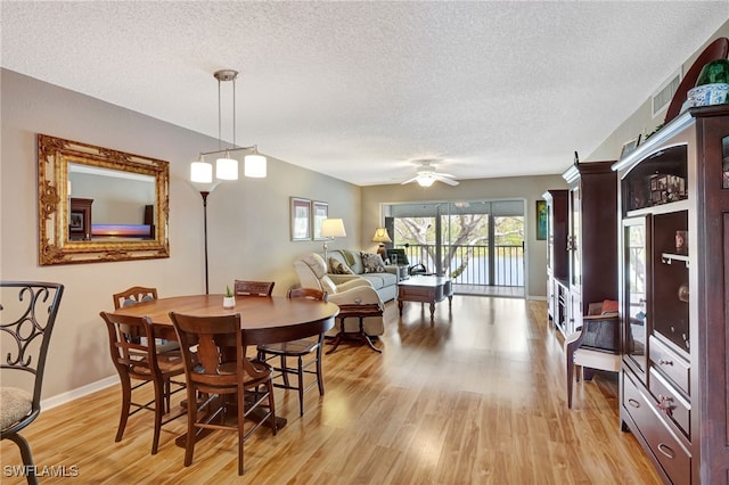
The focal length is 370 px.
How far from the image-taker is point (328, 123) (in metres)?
3.81

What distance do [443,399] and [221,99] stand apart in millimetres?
3027

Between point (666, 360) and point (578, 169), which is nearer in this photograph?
point (666, 360)

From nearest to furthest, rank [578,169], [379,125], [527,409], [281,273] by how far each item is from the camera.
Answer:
[527,409]
[578,169]
[379,125]
[281,273]

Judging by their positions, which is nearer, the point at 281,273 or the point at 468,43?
the point at 468,43

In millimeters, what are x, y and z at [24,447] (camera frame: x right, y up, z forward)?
(-1278, -773, 1408)

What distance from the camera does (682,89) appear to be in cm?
213

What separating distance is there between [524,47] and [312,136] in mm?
2541

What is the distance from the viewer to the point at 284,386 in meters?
2.78

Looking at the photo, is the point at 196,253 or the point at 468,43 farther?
the point at 196,253

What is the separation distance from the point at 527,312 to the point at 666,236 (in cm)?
444

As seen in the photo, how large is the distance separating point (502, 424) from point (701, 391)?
1.27m

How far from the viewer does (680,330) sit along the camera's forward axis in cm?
173

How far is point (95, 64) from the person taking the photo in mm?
2486

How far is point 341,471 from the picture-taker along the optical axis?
201 cm

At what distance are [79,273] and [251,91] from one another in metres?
1.99

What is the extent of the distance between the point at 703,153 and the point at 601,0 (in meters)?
0.94

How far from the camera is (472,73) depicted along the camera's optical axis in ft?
8.70

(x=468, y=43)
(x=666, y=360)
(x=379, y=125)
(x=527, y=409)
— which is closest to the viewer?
(x=666, y=360)

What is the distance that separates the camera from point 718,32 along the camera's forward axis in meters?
2.09

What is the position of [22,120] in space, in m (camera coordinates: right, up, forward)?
(-2.41, 0.86, 2.64)

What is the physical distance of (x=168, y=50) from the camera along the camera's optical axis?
2.30 metres

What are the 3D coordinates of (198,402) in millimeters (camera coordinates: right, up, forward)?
(-1198, -1157, 2709)
